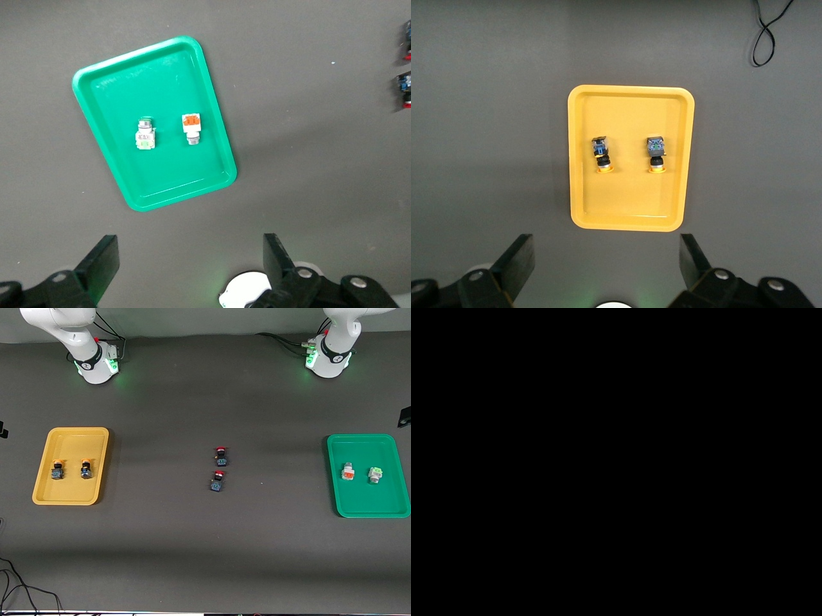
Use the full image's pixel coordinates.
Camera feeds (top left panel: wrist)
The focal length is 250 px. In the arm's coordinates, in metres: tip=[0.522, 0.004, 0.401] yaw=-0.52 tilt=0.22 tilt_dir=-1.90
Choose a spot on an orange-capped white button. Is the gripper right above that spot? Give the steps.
Orange-capped white button: at (191, 128)
Where the gripper would land: (193, 131)
Offset right in the image ≈ -0.004 m
Offset up in the image ≈ 0.008 m
Image right, in the arm's axes = (cos(yaw), sin(yaw)) = (cos(-0.52), sin(-0.52)) = (0.868, -0.497)
Image up, in the arm's axes = (-sin(yaw), cos(yaw)) = (0.497, 0.868)
Move = offset right * image right + offset up * image up = -0.004 * (0.868, -0.497) + 0.008 * (0.497, 0.868) = (0.001, 0.009) m
New position = tip + move = (0.522, 0.004) + (0.001, 0.009) = (0.523, 0.013) m
Distance to move = sqrt(0.001^2 + 0.009^2) = 0.009 m
Lined up (within 0.02 m)? 0.009 < 0.02, so yes
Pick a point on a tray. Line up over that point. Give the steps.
Tray: at (173, 83)
Where the gripper would land: (193, 131)
Offset right in the image ≈ -0.038 m
Offset up in the image ≈ 0.099 m
Image right, in the arm's axes = (cos(yaw), sin(yaw)) = (cos(-0.52), sin(-0.52)) = (0.868, -0.497)
Image up, in the arm's axes = (-sin(yaw), cos(yaw)) = (0.497, 0.868)
Move = offset right * image right + offset up * image up = -0.038 * (0.868, -0.497) + 0.099 * (0.497, 0.868) = (0.016, 0.105) m
New position = tip + move = (0.522, 0.004) + (0.016, 0.105) = (0.538, 0.109) m
Distance to move = sqrt(0.016^2 + 0.105^2) = 0.106 m
Lined up before moving (within 0.02 m)? 0.106 >= 0.02, so no
